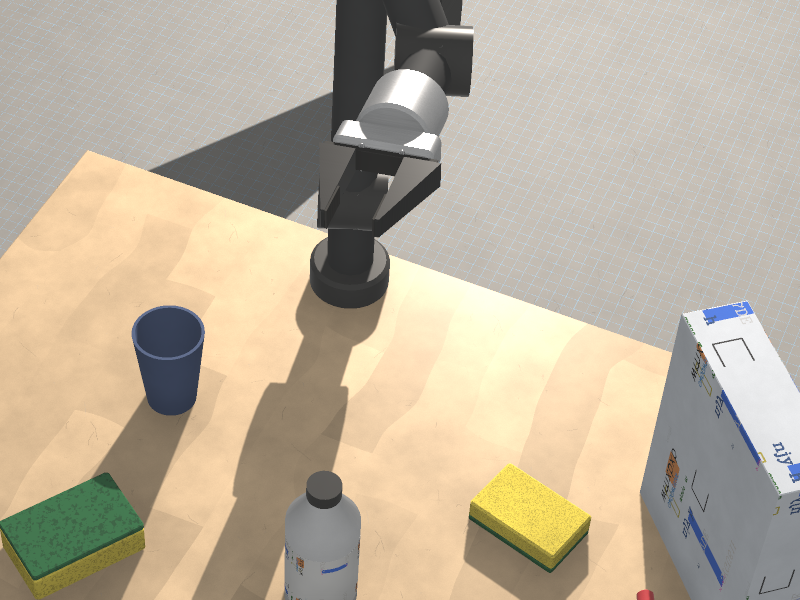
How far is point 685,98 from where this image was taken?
3336 mm

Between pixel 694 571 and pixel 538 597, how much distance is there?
0.140 meters

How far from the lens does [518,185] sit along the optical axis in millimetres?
3172

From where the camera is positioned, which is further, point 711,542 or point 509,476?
point 509,476

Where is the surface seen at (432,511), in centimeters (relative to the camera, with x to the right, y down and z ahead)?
(3.0, 19.5, 180.3)

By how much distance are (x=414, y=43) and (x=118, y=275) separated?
18.41 inches

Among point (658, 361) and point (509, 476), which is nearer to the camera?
point (509, 476)

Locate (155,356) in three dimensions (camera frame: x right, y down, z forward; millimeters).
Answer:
(-224, 52, 1790)

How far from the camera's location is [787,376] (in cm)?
160.2

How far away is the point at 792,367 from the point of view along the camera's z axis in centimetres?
293.6

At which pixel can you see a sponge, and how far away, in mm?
(72, 535), 1721 mm

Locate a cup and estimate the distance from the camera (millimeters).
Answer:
(169, 357), 1790 millimeters

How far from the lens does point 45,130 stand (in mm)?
3203

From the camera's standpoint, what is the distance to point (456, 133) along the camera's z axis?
3248mm

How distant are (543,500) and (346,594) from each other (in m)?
0.212

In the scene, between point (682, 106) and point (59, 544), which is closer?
point (59, 544)

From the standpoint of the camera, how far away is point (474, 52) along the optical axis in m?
3.389

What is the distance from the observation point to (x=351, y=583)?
169.2 centimetres

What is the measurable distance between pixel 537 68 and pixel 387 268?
1.474 meters
